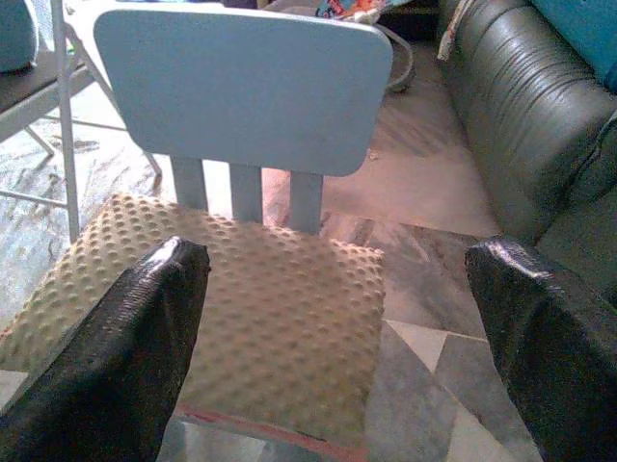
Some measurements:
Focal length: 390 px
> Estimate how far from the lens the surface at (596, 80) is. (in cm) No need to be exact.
About 73 cm
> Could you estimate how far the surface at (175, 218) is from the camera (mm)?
About 549 mm
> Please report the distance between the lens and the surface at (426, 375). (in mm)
About 818 mm
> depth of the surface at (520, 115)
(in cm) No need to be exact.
About 82 cm
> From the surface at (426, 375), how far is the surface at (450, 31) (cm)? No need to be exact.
About 102 cm
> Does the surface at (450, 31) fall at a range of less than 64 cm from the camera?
No
